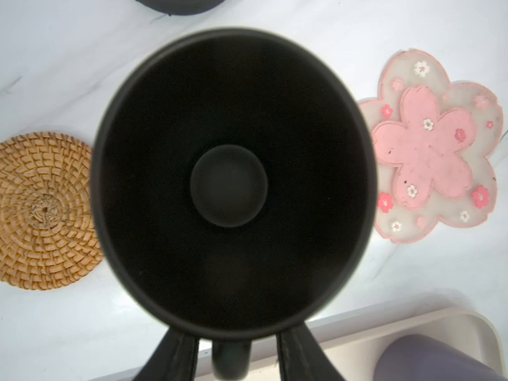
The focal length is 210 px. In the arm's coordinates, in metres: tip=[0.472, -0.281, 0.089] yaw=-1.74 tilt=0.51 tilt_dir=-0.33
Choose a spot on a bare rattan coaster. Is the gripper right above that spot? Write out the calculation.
Bare rattan coaster: at (29, 211)
Spot straight below the gripper: (236, 308)
Error right in the image ≈ -0.145 m
Error up in the image ≈ 0.036 m
Image right, in the arm's axes = (cos(yaw), sin(yaw)) = (cos(-1.74), sin(-1.74)) = (-0.168, -0.986)
Image up, in the arm's axes = (-sin(yaw), cos(yaw)) = (0.986, -0.168)
Move = error right × image right + error up × image up = -0.145 × (-0.168, -0.986) + 0.036 × (0.986, -0.168) = (0.060, 0.137) m
Target = tip + move = (0.472, -0.281) + (0.060, 0.137) = (0.532, -0.144) m
Length of the move = √(0.060² + 0.137²) = 0.150 m
Lined up (within 0.02 m)? 0.150 ≥ 0.02, so no
